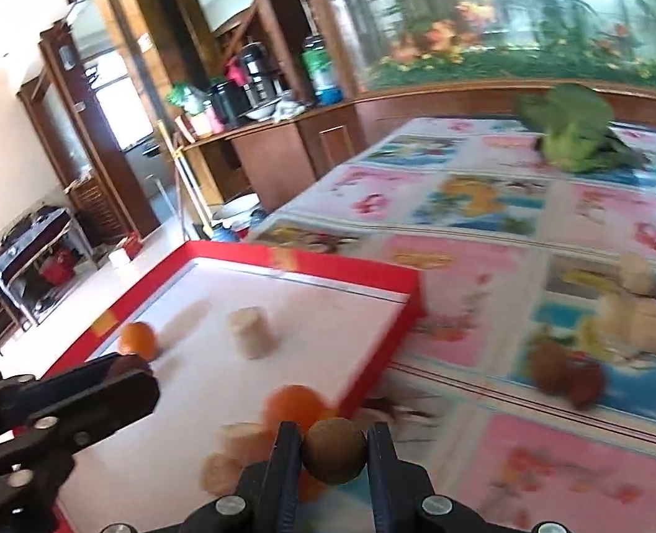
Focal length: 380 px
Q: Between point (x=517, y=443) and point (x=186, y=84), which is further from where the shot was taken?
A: Point (x=186, y=84).
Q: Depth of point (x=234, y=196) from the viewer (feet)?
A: Roughly 7.0 feet.
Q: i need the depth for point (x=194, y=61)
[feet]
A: Roughly 6.0 feet.
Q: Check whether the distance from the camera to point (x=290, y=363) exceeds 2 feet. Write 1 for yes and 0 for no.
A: 0
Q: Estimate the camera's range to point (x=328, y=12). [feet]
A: Roughly 4.0 feet.
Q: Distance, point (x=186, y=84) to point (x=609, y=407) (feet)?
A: Roughly 6.8 feet.
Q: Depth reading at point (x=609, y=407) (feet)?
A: Roughly 0.5 feet.
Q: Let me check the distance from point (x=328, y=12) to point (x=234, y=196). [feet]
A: Roughly 3.9 feet.
